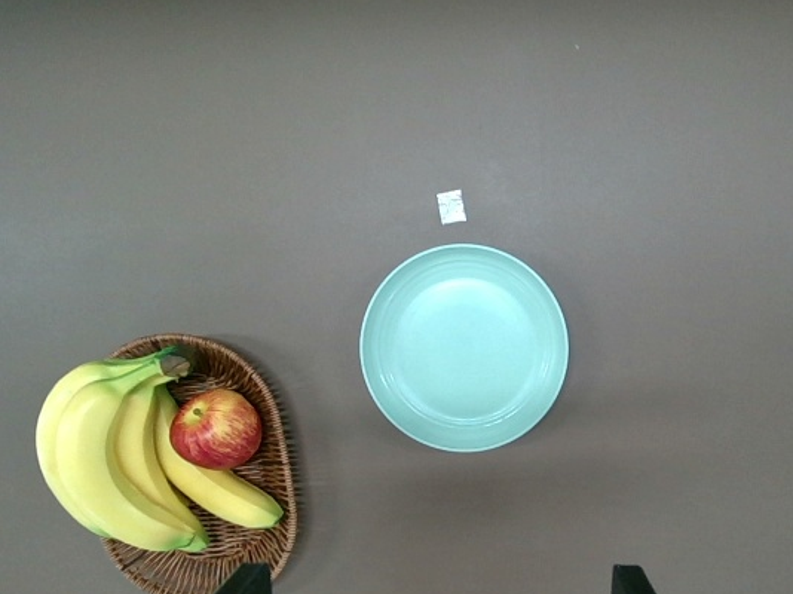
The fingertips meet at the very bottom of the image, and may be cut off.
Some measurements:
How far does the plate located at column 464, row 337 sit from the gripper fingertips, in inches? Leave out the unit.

16.0

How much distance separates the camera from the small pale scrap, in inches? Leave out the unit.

21.6

